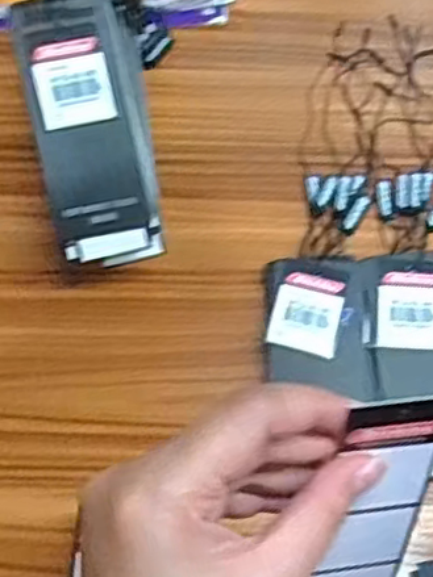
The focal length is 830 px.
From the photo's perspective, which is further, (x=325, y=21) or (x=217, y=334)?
(x=325, y=21)

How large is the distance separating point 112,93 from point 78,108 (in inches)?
0.74

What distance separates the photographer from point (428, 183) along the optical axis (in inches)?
19.16

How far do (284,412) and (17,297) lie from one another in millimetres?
288

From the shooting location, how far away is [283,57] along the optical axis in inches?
21.39

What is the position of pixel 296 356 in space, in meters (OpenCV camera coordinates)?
(0.043, 0.036, 0.439)

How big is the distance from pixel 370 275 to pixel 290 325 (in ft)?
0.171

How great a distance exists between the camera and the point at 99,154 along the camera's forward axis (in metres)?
0.434

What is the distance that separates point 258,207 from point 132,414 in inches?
5.63

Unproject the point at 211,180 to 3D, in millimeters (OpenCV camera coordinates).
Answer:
(-3, -66, 509)

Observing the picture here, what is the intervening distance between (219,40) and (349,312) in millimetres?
220

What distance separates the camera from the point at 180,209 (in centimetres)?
50.2

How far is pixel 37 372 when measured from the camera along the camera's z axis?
0.468 m

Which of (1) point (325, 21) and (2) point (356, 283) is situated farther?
(1) point (325, 21)

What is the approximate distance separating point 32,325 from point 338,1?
29.7cm

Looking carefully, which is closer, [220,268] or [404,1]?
[220,268]

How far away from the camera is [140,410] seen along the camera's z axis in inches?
17.97

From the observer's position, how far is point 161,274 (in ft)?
1.594

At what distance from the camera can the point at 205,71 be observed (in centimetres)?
54.3

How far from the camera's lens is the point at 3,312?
0.487 meters

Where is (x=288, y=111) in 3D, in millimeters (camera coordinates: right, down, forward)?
(46, -113, 527)
